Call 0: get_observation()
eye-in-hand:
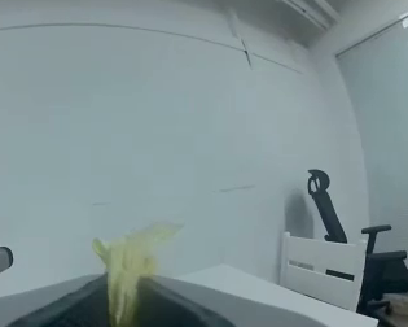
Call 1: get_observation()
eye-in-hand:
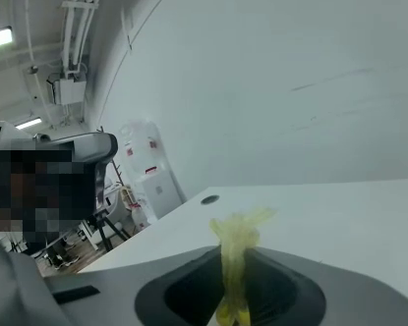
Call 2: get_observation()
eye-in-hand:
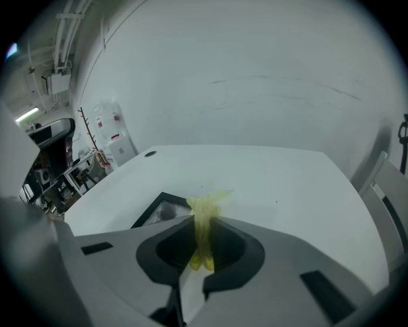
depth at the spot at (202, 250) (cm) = 9.4
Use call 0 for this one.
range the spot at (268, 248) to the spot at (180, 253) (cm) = 70.4
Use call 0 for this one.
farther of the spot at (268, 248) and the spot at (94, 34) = spot at (268, 248)
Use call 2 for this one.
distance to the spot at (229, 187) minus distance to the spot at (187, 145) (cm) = -28.2
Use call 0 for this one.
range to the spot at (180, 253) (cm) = 100.0
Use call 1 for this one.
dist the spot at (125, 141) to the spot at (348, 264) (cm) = 147.6
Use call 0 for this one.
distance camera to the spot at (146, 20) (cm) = 118.5
